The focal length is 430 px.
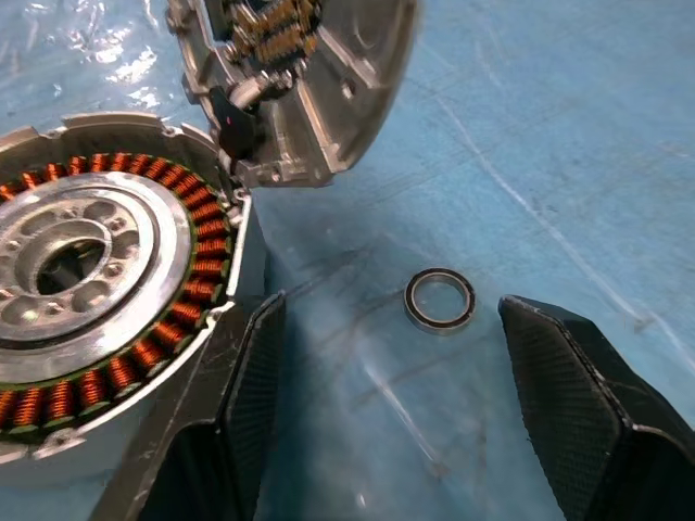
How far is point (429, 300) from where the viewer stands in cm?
12.2

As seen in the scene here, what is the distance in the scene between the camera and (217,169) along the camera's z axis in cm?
11.1

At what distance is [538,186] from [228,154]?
10.6cm

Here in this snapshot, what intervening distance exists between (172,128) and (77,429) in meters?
0.08

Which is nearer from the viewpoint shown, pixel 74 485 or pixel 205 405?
pixel 205 405

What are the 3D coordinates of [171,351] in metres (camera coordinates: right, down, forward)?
(-0.035, 0.018, 0.087)

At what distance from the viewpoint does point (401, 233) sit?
13.6 centimetres

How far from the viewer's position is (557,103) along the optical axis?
174 mm

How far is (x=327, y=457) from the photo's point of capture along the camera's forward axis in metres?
0.10

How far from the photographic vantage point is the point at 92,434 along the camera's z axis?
7.5cm

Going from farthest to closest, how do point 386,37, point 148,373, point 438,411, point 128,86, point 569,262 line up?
point 128,86, point 569,262, point 438,411, point 148,373, point 386,37

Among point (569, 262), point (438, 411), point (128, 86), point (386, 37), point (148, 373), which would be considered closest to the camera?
point (386, 37)

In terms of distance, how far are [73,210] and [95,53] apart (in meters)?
0.15

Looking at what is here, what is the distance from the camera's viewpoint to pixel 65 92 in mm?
192

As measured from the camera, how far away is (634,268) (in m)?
0.13

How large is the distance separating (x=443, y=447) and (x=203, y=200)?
8.4 centimetres

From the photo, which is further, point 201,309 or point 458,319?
point 458,319

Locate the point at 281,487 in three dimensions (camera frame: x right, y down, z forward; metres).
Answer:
(-0.014, 0.050, 0.095)

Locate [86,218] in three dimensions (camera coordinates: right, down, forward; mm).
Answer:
(-64, -11, 104)

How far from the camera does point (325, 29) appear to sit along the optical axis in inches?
2.65

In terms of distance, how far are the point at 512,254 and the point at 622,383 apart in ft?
0.23

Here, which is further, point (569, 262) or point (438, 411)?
point (569, 262)

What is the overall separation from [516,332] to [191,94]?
10.0cm
